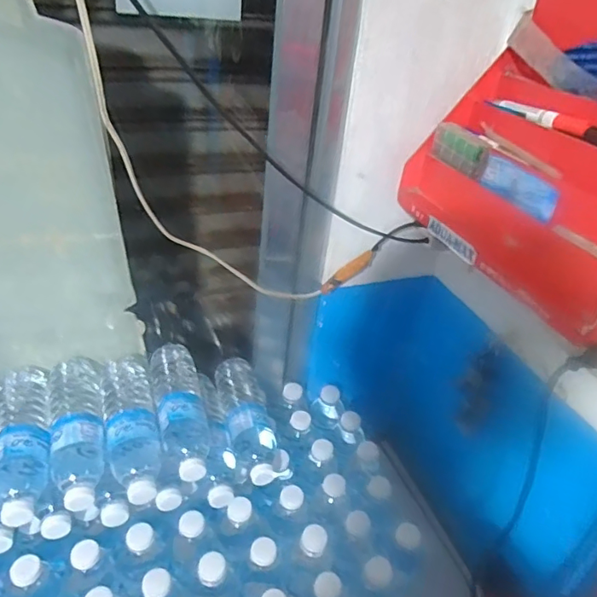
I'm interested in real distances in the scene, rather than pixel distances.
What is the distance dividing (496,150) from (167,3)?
37.2 centimetres

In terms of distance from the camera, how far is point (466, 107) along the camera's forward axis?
0.616 metres

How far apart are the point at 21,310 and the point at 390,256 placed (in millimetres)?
511

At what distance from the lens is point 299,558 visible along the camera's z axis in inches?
26.48

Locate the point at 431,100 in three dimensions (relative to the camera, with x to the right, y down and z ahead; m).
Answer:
(0.165, -0.247, 0.643)

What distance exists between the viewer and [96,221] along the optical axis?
24.07 inches

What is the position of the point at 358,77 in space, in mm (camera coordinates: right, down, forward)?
(70, -258, 602)

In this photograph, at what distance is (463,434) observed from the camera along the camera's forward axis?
2.754 feet

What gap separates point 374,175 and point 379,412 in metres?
0.448

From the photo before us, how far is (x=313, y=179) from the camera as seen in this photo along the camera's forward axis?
26.91 inches

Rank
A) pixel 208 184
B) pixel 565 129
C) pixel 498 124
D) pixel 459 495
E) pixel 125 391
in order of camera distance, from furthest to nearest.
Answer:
pixel 208 184 > pixel 459 495 > pixel 125 391 > pixel 498 124 > pixel 565 129

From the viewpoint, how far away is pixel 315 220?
2.323ft

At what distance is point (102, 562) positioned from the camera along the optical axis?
652 millimetres

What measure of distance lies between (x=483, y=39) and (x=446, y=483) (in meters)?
0.661

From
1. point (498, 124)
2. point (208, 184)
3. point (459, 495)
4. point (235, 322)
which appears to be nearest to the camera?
point (498, 124)

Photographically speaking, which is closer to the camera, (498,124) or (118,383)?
(498,124)

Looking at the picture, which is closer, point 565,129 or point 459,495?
point 565,129

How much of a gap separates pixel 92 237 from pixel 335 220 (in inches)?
12.32

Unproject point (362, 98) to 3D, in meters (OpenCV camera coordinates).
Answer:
(0.077, -0.240, 0.619)

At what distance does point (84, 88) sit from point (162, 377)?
373mm

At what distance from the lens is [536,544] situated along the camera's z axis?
682 millimetres

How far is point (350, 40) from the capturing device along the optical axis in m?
0.587

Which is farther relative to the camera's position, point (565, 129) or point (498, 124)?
point (498, 124)
